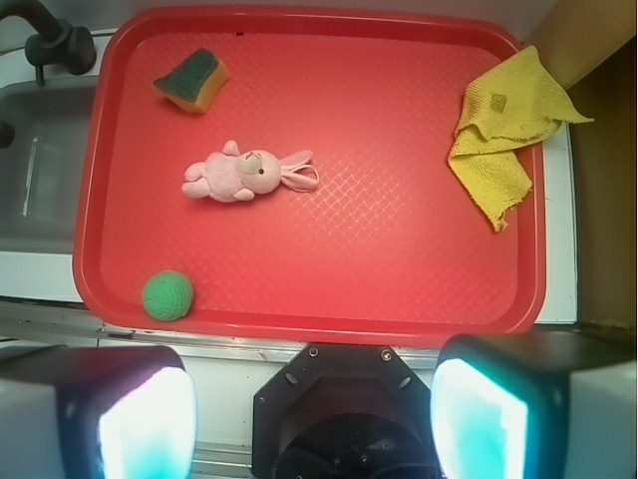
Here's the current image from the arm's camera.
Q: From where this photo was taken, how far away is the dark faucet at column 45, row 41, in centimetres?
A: 28.9 cm.
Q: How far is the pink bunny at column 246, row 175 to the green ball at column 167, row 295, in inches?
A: 4.5 in.
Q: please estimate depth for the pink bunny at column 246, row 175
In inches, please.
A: 10.4 in.
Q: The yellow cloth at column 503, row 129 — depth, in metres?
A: 0.290 m.
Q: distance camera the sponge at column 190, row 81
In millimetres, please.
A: 283 mm.
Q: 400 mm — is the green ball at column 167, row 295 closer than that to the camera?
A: Yes.
